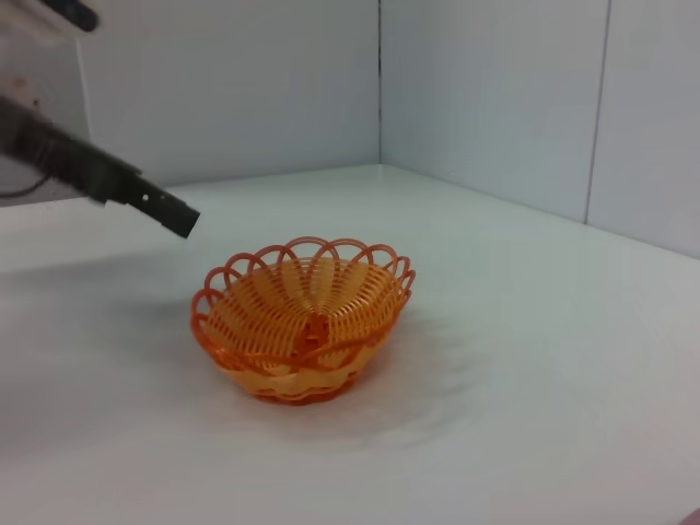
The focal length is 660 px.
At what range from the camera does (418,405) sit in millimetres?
348

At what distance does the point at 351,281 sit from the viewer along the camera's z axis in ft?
1.398

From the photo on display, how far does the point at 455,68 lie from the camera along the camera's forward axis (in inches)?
31.12

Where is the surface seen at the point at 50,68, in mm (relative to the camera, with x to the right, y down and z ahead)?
(-365, -233, 796)

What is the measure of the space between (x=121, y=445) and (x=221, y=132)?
604 mm

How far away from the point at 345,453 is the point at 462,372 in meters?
0.100

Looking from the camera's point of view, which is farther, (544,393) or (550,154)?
(550,154)

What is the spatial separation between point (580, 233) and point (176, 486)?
0.466 m

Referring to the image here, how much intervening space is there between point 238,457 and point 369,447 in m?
0.061

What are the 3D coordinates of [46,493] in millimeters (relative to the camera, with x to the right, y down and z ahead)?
(-133, 99, 287)

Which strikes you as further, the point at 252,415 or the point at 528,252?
the point at 528,252

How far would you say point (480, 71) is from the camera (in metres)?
0.752

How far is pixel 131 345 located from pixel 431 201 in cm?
42.4

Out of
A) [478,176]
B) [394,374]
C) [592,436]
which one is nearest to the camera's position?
[592,436]

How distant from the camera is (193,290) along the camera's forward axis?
50.7 centimetres

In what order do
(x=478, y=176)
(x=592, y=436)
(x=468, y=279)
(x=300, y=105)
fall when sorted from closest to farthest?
1. (x=592, y=436)
2. (x=468, y=279)
3. (x=478, y=176)
4. (x=300, y=105)

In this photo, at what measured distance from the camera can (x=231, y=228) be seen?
66.6cm

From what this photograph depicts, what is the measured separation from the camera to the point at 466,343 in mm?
414

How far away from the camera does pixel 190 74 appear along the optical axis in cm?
82.3

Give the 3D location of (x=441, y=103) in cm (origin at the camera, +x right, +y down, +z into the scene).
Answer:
(10.4, -20.0, 82.7)

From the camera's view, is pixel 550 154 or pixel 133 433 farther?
pixel 550 154

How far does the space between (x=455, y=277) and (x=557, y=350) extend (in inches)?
5.34

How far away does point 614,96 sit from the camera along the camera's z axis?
0.600 m
